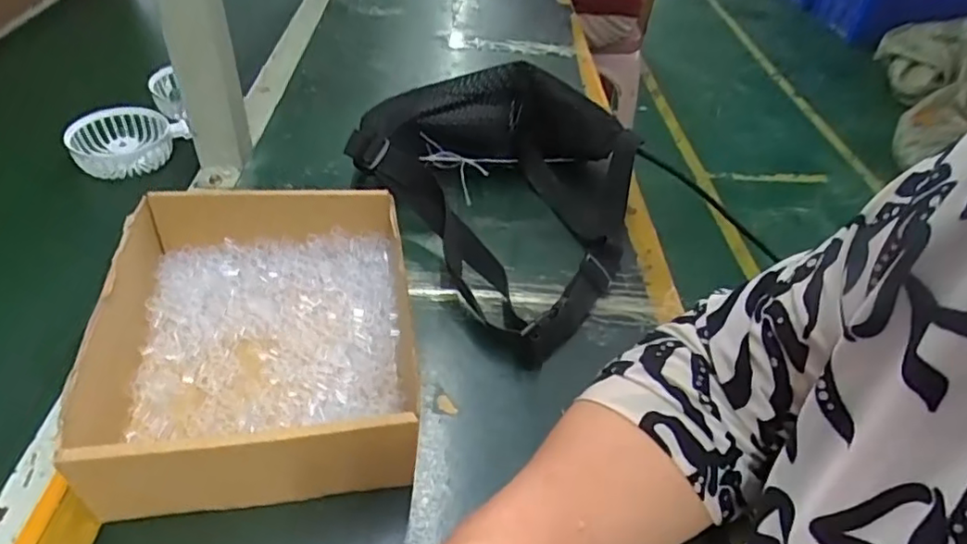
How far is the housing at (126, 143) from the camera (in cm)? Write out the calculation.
Opposite edges: (69, 154), (189, 128)
Real span ≈ 12.1 cm
Span in the image = √((189 − 69)² + (154 − 128)²) = 123 px
Focal length ≈ 600 px
Distance from the camera = focal length × real span ÷ span in the image = 600 × 12.1 ÷ 123 = 59.0 cm
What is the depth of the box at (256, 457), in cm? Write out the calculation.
Opposite edges: (65, 384), (419, 382)
Real span ≈ 22.7 cm
Span in the image = √((419 − 65)² + (384 − 382)²) = 354 px
Distance from the camera = focal length × real span ÷ span in the image = 600 × 22.7 ÷ 354 = 38.5 cm
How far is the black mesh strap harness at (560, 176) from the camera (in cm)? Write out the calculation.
Opposite edges: (373, 106), (578, 329)
Real span ≈ 26.6 cm
Span in the image = √((578 − 373)² + (329 − 106)²) = 303 px
Distance from the camera = focal length × real span ÷ span in the image = 600 × 26.6 ÷ 303 = 52.7 cm
